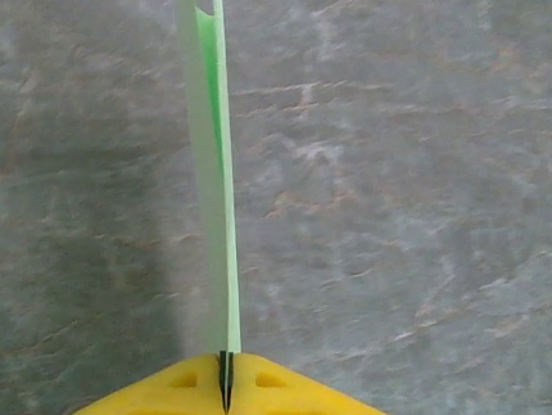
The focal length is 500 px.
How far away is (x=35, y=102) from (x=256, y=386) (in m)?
0.138

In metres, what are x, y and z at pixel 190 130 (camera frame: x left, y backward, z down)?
(0.033, -0.191, -0.030)

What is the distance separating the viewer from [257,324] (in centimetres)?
19.7

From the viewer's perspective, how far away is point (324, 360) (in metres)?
0.210

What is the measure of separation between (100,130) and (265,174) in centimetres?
7.1

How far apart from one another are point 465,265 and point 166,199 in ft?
0.544

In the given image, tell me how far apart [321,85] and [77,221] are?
135 mm

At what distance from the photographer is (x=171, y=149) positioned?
0.194m

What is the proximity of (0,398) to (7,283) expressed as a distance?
1.36 inches

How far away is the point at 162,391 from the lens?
0.076 meters

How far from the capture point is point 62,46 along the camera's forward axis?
0.178m

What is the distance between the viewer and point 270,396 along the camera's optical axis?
75mm

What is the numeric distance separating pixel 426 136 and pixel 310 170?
0.085m

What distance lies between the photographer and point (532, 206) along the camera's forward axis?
0.316 metres

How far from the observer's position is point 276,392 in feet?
0.250

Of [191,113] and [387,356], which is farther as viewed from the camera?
[387,356]

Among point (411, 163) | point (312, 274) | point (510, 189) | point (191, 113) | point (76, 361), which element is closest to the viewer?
point (76, 361)

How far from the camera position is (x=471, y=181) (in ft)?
0.952

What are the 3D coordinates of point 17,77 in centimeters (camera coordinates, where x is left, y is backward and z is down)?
(9.1, -16.7, -4.6)

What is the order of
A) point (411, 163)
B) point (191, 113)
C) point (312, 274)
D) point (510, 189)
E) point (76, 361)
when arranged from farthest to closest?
point (510, 189)
point (411, 163)
point (312, 274)
point (191, 113)
point (76, 361)

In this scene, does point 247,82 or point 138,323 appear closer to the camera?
point 138,323

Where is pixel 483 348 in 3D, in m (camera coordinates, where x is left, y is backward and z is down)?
(-0.104, -0.263, 0.071)

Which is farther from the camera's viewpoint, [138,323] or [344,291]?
[344,291]
